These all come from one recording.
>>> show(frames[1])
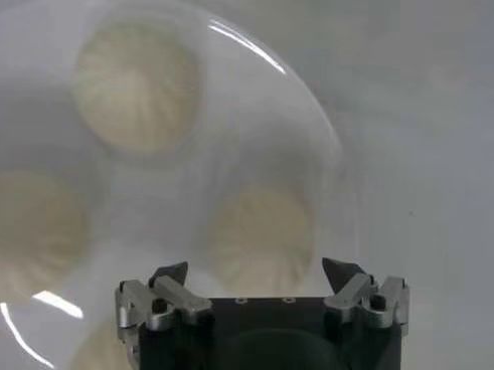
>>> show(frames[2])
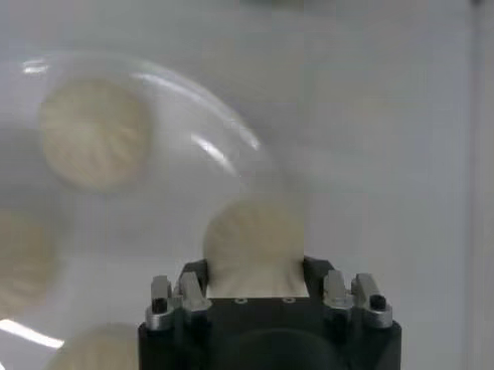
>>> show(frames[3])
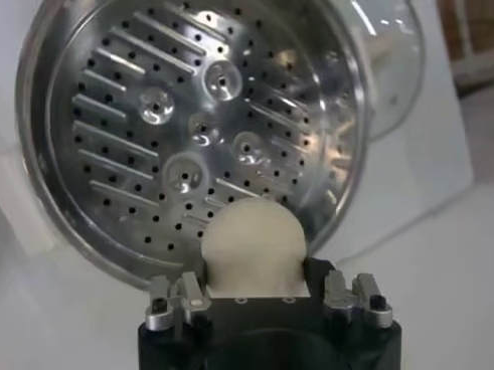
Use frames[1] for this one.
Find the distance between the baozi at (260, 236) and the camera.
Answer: Approximately 25.0 cm.
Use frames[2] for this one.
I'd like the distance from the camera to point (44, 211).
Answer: Maybe 24.4 cm.
